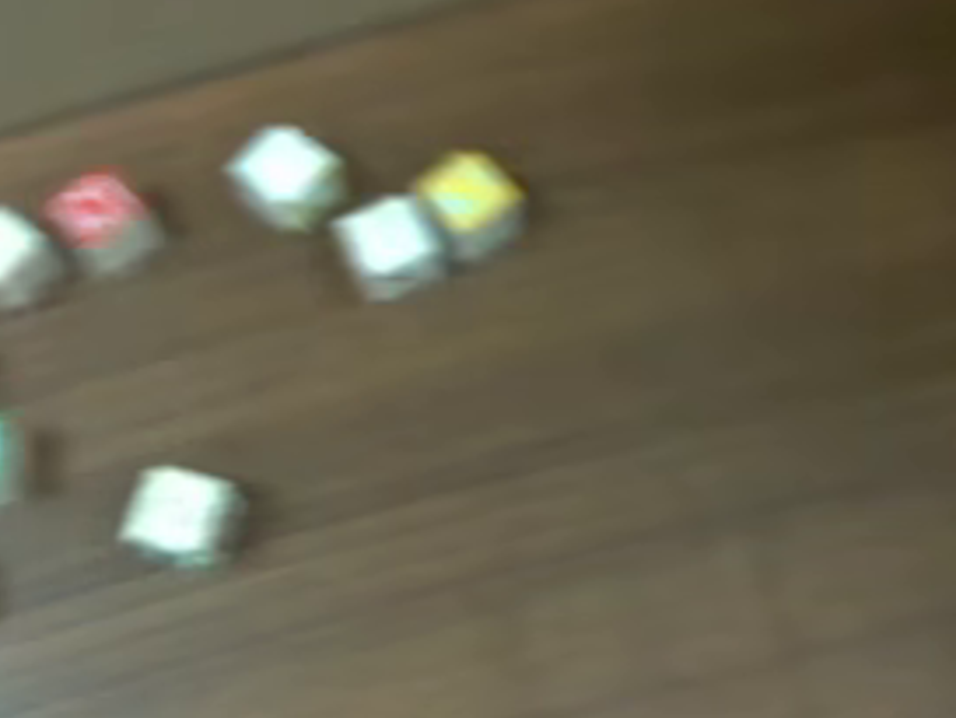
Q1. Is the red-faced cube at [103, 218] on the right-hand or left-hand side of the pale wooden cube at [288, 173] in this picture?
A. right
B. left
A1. B

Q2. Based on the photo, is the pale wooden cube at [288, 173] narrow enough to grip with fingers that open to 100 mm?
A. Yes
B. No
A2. A

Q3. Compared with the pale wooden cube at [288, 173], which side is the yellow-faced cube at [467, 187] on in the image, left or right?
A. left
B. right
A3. B

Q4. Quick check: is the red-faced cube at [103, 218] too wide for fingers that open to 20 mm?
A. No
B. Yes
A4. B

